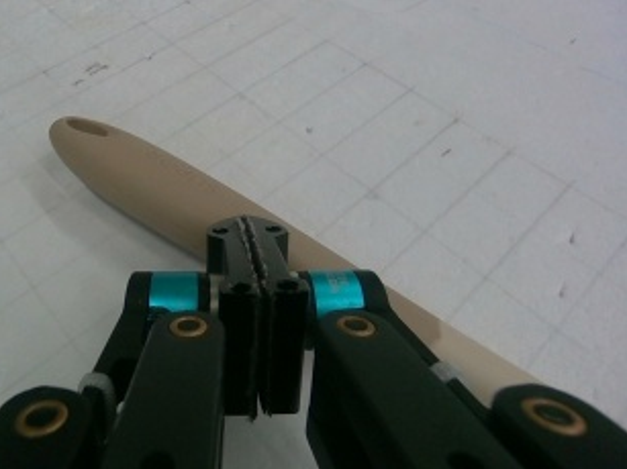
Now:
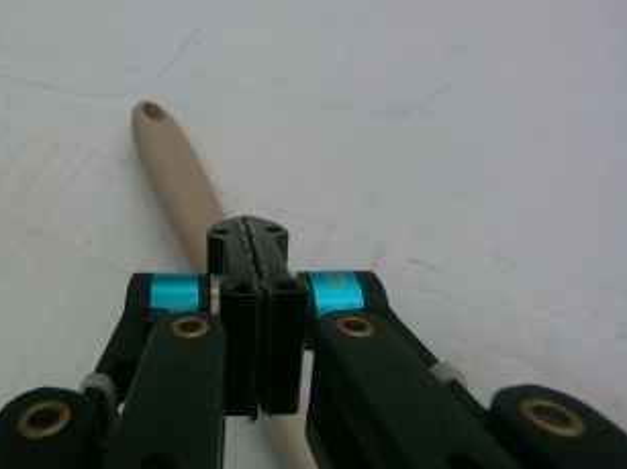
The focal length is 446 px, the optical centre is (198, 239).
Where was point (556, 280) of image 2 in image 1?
out of view
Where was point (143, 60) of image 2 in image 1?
out of view
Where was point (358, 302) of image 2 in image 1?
on the gripper
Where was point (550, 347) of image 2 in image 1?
out of view
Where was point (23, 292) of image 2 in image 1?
[219, 155]
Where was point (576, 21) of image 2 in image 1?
out of view
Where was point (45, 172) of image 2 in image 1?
[265, 41]
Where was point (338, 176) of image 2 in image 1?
out of view
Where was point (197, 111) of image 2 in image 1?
[464, 42]
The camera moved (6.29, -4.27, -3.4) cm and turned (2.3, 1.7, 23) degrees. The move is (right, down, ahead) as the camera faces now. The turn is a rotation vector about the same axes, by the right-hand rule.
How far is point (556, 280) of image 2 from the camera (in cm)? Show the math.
Match in image 1: out of view, so can't triangulate
Depth ≈ 14.0 cm
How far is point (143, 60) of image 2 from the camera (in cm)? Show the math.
Match in image 1: out of view, so can't triangulate
Depth ≈ 24.4 cm
